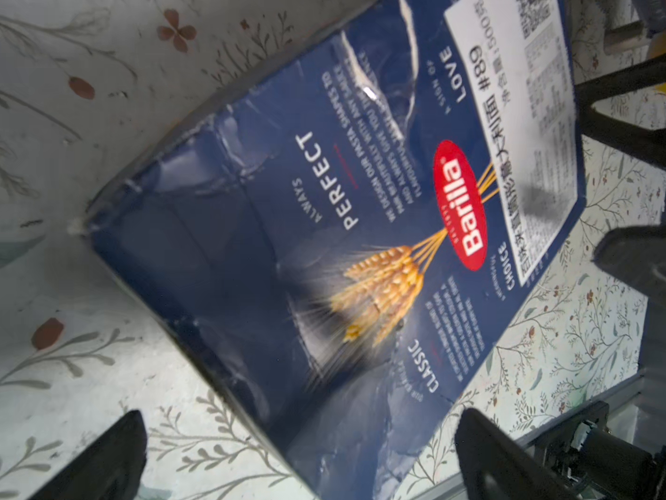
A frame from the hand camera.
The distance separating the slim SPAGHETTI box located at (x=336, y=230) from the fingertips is 2.2 inches.
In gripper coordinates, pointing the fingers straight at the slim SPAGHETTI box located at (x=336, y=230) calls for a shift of 0.4 inches right and 2.0 inches up.
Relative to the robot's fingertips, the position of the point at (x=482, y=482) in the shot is lower.
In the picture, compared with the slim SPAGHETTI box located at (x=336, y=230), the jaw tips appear lower.
